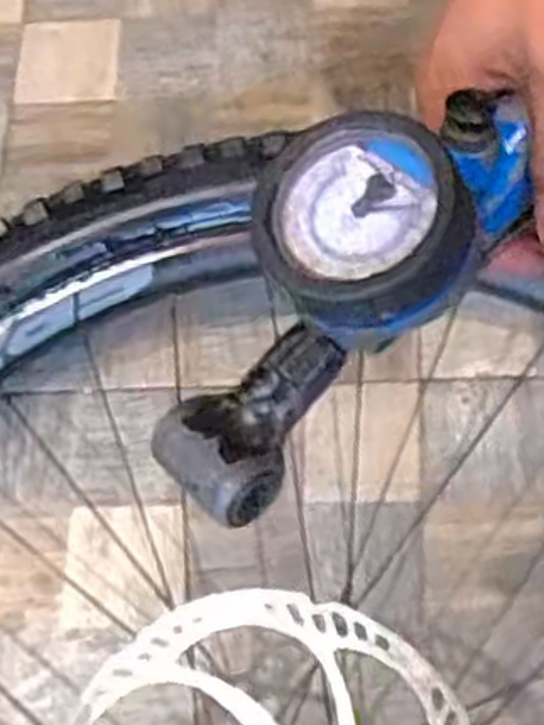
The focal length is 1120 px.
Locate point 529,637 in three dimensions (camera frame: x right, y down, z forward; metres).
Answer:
(0.135, 0.143, 0.594)

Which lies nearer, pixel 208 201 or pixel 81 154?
pixel 208 201

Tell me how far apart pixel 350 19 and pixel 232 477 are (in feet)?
1.57

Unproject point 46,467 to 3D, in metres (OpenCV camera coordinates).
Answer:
(-0.129, 0.059, 0.662)

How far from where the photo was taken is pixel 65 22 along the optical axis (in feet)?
2.49

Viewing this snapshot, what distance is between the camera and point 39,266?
61.6 cm

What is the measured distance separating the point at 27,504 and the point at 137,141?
240 mm

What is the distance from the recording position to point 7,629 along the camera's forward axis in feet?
2.07

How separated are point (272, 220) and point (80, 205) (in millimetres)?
316

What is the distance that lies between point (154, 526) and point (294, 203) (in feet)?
1.15

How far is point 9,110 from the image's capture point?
0.74 meters

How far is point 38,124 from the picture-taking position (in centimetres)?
73.4

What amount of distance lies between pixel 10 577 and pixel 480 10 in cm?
43.4

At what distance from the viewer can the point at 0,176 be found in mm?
727

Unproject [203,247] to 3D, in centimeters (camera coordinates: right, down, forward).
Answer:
(-3.8, -6.4, 61.7)

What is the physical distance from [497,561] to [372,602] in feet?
0.23

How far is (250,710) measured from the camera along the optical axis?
49.8 centimetres

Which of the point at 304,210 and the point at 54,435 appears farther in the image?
the point at 54,435

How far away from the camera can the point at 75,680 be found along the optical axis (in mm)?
615

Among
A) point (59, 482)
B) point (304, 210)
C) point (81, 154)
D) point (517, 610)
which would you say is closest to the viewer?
point (304, 210)

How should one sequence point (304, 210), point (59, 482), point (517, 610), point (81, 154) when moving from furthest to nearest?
point (81, 154)
point (59, 482)
point (517, 610)
point (304, 210)

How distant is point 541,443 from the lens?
623mm

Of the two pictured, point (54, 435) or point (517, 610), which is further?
point (54, 435)
